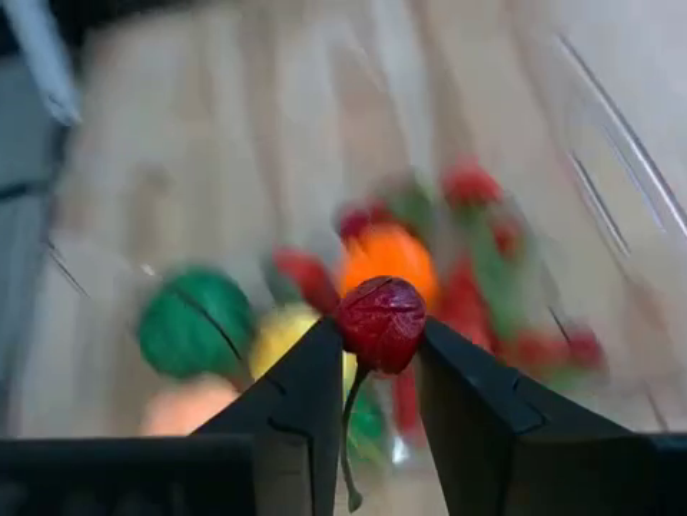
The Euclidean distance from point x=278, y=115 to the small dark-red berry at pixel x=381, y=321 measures 28.8 cm.
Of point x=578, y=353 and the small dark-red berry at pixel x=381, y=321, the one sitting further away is point x=578, y=353.
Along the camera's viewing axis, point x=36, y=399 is 29.6 cm out.
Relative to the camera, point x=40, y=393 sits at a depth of 29.7 cm.
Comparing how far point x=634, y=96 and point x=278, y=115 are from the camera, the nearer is point x=634, y=96.
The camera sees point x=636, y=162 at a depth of 27.3 cm.
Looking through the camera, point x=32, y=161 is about 39.1 cm away.
